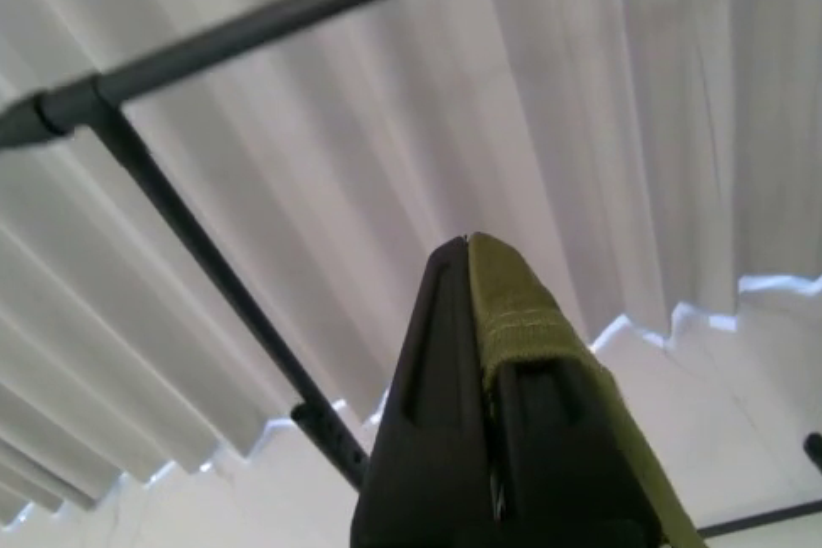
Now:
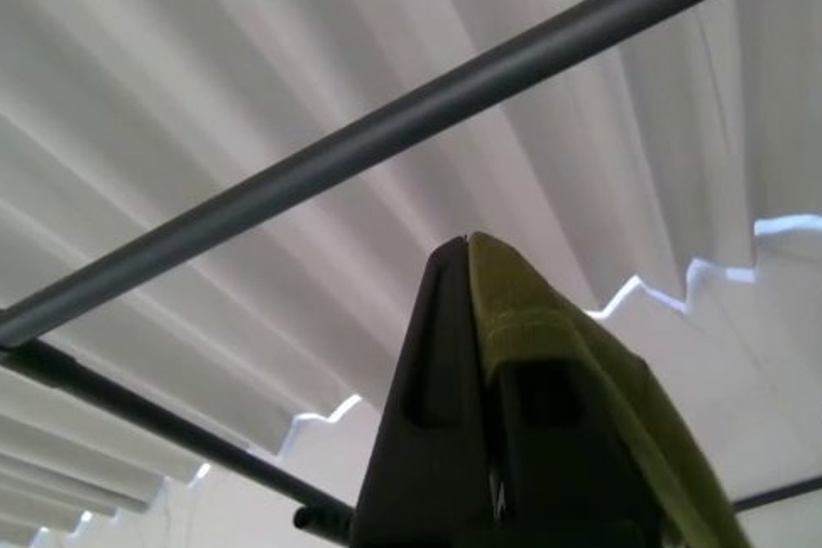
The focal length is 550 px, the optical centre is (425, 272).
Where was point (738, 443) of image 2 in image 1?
[715, 473]
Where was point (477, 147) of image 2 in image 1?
[494, 153]
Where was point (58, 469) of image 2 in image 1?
[15, 444]
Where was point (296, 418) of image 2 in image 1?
[271, 423]
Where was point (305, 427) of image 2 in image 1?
[278, 433]
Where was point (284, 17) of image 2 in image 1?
hidden
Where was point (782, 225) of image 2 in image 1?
[765, 282]
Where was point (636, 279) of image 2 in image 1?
[624, 318]
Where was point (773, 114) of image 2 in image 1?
[760, 164]
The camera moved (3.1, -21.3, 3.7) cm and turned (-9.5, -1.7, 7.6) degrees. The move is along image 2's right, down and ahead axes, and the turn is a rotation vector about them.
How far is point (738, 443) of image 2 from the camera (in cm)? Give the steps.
In image 1: (715, 473)
Lens distortion: small
Without the rotation = (715, 473) rotated by (9.5, 1.7, -7.6) degrees = (742, 338)
Disparity in y = 338 - 443 = -105 px
Pixels from centre = 338 - 272 = 66 px
Depth = (focal length * move down - pixels from centre * move ahead) / disparity = (550 * (-21.3) - 66 * 3.7) / (-105) = (-11715 - 244.2) / (-105) = -11959.2 / (-105) = 113.9 cm
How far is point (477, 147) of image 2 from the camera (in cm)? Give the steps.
In image 1: (494, 153)
Lens distortion: small
Without the rotation = (494, 153) rotated by (9.5, 1.7, -7.6) degrees = (491, 43)
Disparity in y = 43 - 147 = -104 px
Pixels from centre = 43 - 272 = -229 px
Depth = (focal length * move down - pixels from centre * move ahead) / disparity = (550 * (-21.3) - (-229) * 3.7) / (-104) = (-11715 - (-847.3)) / (-104) = -10867.7 / (-104) = 104.5 cm
